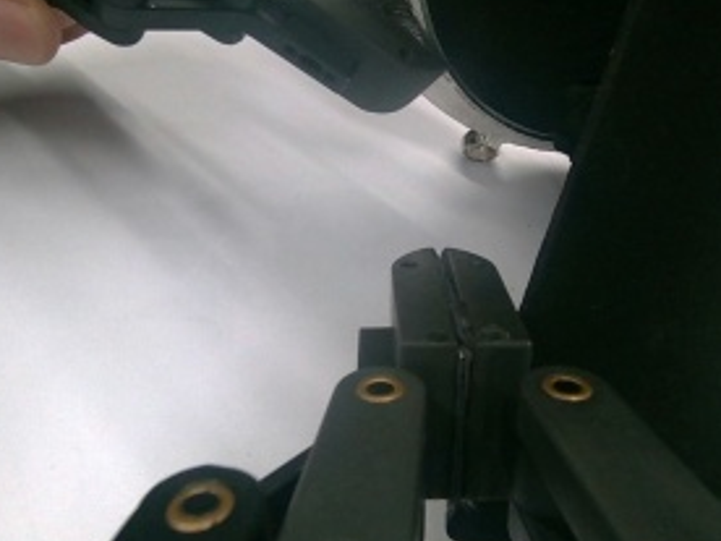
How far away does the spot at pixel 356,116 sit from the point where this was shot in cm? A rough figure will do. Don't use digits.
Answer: twenty centimetres
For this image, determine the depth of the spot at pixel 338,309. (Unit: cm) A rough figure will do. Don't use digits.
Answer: fifteen centimetres
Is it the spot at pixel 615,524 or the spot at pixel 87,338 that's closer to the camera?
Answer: the spot at pixel 615,524
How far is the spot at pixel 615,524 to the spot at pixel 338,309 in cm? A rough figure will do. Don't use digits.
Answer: eleven centimetres
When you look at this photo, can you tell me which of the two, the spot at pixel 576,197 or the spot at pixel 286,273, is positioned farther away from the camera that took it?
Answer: the spot at pixel 286,273
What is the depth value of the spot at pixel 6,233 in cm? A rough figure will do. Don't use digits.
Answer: seventeen centimetres
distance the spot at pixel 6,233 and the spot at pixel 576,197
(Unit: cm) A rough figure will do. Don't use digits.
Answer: sixteen centimetres
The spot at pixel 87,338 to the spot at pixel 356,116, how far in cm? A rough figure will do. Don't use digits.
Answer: eleven centimetres
